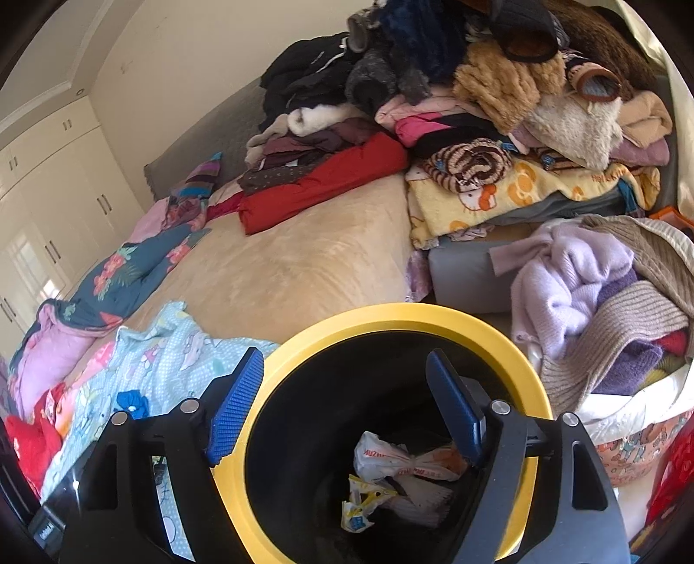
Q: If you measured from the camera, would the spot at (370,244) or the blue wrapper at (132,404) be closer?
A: Should be the blue wrapper at (132,404).
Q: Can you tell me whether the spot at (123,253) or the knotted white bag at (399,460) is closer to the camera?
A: The knotted white bag at (399,460) is closer to the camera.
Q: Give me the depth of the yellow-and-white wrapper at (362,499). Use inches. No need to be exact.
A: Depth: 10 inches.
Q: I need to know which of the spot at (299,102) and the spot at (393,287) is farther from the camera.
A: Looks like the spot at (299,102).
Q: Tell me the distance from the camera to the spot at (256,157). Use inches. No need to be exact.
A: Roughly 30 inches.
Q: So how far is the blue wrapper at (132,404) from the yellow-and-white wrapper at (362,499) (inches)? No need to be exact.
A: Estimated: 14 inches.
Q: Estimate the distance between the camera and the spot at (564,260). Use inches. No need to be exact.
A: 12 inches from the camera.
